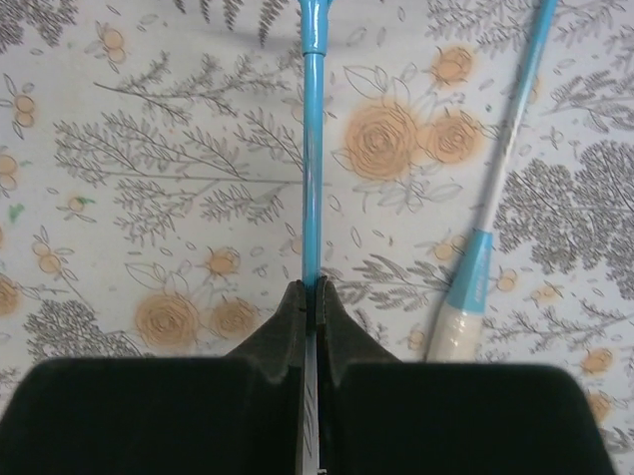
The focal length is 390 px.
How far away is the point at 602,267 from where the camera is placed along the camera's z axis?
0.249 m

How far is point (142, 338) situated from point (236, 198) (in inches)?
4.38

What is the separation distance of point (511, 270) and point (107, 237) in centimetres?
25.0

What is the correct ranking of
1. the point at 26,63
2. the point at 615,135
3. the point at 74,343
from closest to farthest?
the point at 26,63
the point at 615,135
the point at 74,343

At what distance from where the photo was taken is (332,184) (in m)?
0.229

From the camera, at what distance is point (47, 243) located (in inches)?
9.12

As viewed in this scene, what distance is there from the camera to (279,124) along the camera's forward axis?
21.9 centimetres

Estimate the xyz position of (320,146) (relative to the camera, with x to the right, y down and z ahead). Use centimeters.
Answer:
(0.1, -3.2, 13.6)

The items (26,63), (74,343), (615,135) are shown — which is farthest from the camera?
(74,343)

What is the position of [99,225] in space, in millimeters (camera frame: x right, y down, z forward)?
(-129, -7, 230)

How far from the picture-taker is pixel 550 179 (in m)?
0.233

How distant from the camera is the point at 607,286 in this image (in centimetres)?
25.2

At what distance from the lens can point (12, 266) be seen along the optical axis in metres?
0.234

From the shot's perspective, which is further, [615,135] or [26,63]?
[615,135]

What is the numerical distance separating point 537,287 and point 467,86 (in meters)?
0.135

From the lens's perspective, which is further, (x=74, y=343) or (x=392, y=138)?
(x=74, y=343)

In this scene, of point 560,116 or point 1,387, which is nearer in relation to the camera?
point 560,116

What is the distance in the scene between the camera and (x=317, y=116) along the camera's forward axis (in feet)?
0.435

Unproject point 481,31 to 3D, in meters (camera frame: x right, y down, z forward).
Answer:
(0.089, -0.111, 0.211)

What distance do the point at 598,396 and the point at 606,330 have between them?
0.171ft

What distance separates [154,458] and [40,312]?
0.269 m

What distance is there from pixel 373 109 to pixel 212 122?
90 mm

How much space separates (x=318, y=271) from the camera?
14.2cm
